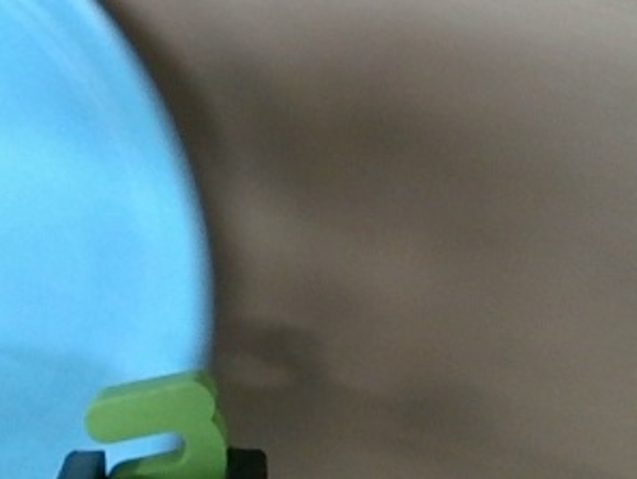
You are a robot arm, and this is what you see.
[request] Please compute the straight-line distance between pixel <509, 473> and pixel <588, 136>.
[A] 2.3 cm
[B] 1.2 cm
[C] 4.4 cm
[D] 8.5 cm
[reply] [D]
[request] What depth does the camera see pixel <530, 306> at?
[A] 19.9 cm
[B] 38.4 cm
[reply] [A]
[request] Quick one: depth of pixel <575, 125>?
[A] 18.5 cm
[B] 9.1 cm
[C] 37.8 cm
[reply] [A]
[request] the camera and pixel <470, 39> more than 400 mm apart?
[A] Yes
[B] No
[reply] [B]
